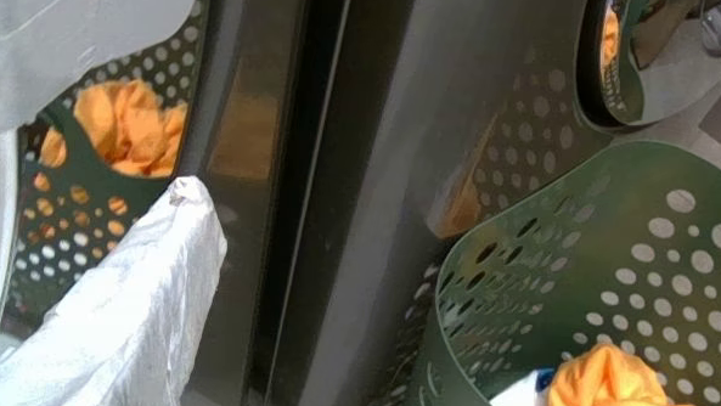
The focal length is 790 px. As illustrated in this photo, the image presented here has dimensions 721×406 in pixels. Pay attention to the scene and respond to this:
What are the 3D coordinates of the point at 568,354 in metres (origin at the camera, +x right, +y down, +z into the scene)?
(0.177, 0.129, 0.654)

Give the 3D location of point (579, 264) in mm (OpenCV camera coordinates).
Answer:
(171, 48, 605)

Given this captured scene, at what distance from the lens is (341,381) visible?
51.3 cm

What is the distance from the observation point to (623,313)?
1.989ft

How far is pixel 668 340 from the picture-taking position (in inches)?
23.22

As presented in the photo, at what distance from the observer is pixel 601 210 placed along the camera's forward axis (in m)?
0.57

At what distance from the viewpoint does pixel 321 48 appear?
1.022 feet

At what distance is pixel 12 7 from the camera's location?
0.485ft

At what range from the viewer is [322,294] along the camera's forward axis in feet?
1.39

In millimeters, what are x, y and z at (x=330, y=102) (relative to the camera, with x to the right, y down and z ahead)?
(-12, -41, 331)

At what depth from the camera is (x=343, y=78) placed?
0.32 m

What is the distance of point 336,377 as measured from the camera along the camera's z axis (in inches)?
19.84
